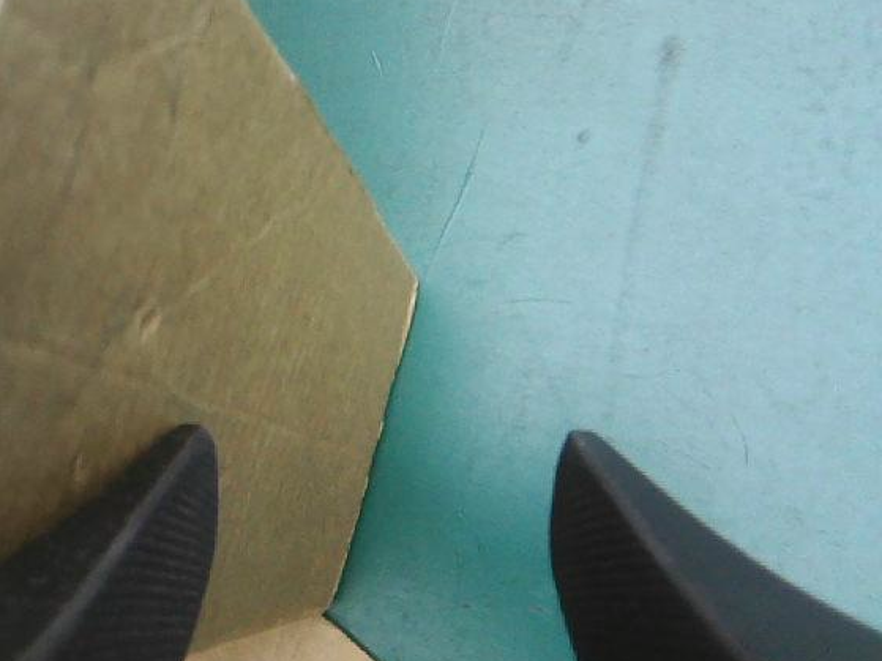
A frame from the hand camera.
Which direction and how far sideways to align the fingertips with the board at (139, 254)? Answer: That's 1.2 inches left.
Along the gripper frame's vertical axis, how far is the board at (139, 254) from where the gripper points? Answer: Go 1.6 inches up.
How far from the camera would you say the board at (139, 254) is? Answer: Maybe 3.9 inches.
